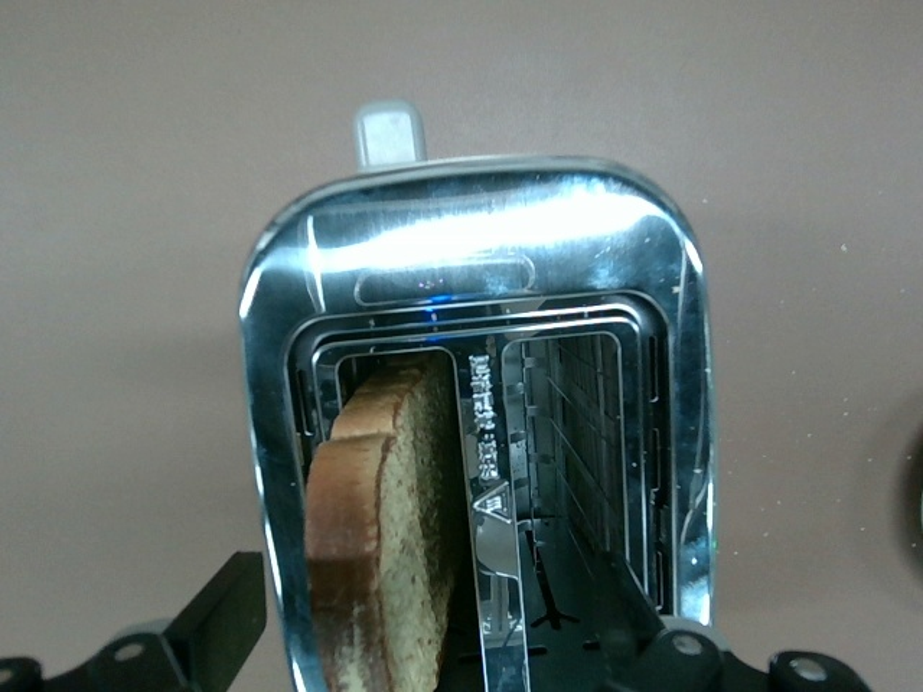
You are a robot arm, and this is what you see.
1. Could you estimate how far the toaster is from the fingertips of the gripper?
(A) 9.3 cm
(B) 2.8 cm
(C) 5.1 cm
A
2. Looking at this frame, how far are the fingertips from the slice located at (385, 537)?
(A) 5.5 cm
(B) 2.6 cm
B
